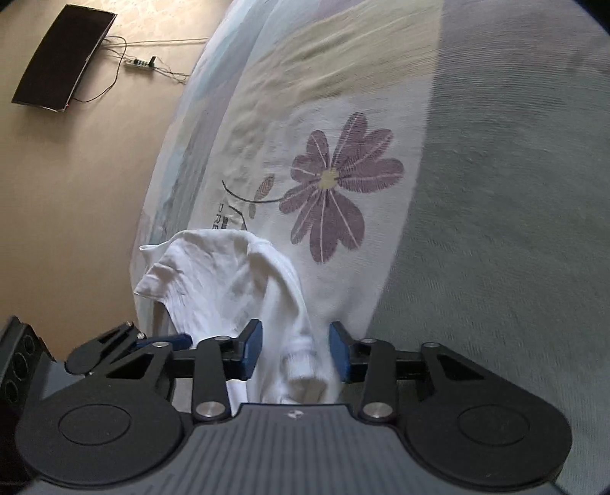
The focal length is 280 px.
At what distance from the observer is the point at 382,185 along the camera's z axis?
0.141m

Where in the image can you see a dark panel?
[63,57]

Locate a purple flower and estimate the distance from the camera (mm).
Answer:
(336, 182), 170 mm

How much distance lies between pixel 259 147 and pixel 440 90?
7.46 inches

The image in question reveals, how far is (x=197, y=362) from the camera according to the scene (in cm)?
8.1

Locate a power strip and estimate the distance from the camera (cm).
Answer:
[140, 63], 131.0 cm

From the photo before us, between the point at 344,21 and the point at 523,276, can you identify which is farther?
the point at 344,21

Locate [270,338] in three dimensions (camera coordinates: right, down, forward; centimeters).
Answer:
(-1.7, 4.9, 17.6)

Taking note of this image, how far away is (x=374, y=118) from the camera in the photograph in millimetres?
150

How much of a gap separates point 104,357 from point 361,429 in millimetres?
261

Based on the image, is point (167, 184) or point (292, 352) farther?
point (167, 184)

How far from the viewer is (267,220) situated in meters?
0.229

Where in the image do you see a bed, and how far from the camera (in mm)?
(495, 228), 90 mm

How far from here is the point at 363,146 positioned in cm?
15.6

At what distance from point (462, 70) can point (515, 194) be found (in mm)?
74

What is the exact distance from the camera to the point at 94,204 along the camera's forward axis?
1445 millimetres

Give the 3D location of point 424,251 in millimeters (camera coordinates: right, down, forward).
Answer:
(56, -5, 116)

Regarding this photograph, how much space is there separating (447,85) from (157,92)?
1.969 meters

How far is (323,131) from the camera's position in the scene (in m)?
0.188

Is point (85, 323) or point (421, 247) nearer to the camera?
point (421, 247)

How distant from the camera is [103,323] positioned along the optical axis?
1637mm
